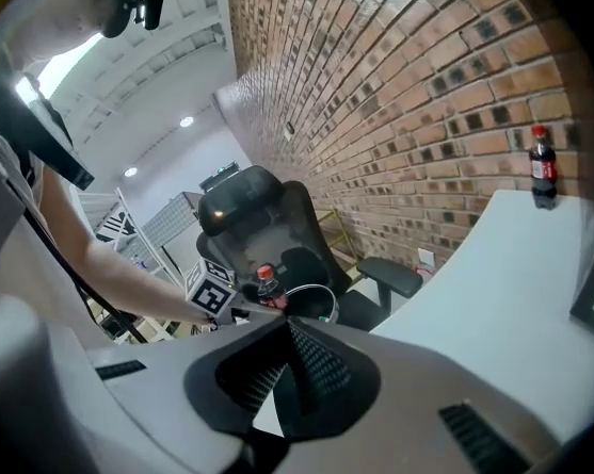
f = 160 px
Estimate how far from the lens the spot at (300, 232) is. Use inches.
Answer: It's about 25.3 inches away.
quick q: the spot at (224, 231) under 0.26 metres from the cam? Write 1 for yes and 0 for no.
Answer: 0
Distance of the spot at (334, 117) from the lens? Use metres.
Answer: That's 0.681 metres.
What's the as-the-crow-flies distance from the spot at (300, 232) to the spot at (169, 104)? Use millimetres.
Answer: Around 5327 millimetres.
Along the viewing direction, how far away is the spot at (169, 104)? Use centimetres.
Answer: Roughly 279.9 centimetres.
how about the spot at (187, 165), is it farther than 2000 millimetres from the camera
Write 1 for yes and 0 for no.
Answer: 1
